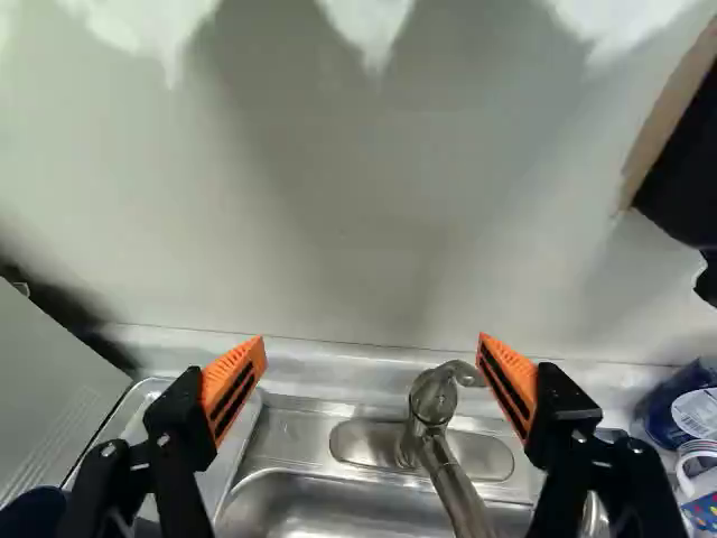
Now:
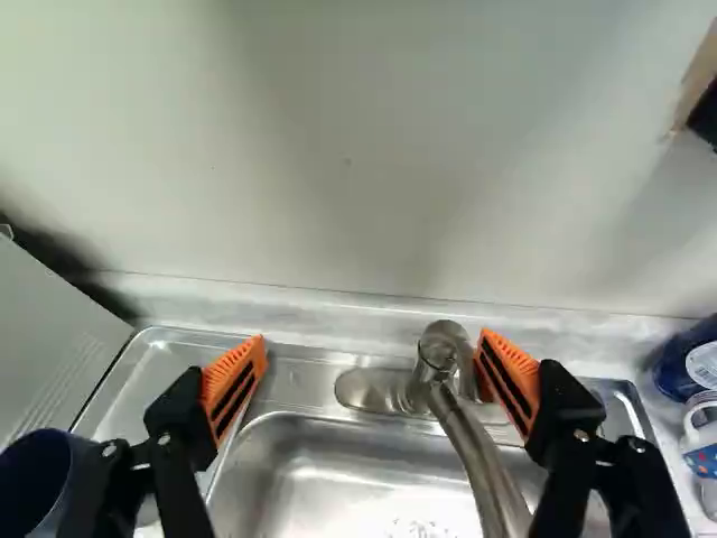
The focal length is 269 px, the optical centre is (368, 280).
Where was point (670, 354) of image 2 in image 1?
[656, 403]
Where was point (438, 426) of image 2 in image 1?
[431, 483]
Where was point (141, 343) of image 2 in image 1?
[138, 394]
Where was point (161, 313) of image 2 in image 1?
[161, 364]
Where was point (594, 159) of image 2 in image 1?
[554, 232]
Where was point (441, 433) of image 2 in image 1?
[434, 491]
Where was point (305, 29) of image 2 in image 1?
[305, 138]
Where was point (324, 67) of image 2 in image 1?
[320, 165]
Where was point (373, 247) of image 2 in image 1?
[365, 302]
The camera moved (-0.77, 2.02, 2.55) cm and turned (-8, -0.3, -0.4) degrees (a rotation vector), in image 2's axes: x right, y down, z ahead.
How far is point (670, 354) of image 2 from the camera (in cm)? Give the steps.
In image 1: (656, 403)
Lens distortion: too large to triangulate
Estimated depth ≈ 34.6 cm
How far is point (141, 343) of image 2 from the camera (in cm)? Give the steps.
In image 1: (138, 394)
Lens distortion: small
Without the rotation = (138, 394) rotated by (8, 0.3, 0.4) degrees = (150, 350)
Parallax in x = 150 - 141 = 9 px, too small to triangulate
Estimated depth ≈ 44.5 cm
